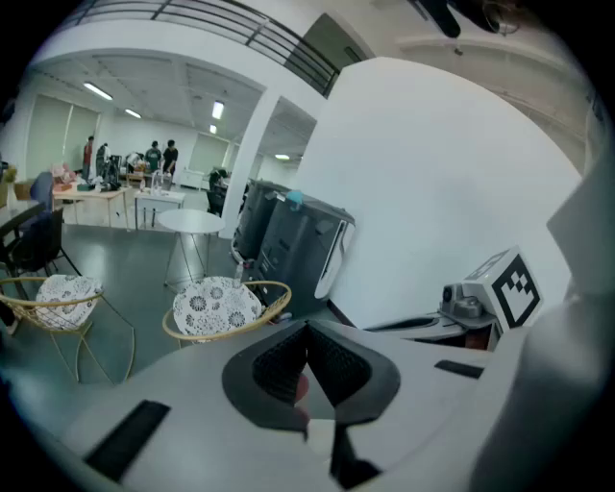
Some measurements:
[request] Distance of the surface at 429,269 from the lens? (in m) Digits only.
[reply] 0.900
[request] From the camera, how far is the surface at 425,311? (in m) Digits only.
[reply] 0.874
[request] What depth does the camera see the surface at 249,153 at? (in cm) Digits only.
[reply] 163.7
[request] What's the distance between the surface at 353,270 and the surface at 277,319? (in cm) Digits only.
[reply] 80.8
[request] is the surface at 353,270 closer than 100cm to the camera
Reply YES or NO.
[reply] NO
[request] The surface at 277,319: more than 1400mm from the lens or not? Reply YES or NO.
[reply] NO
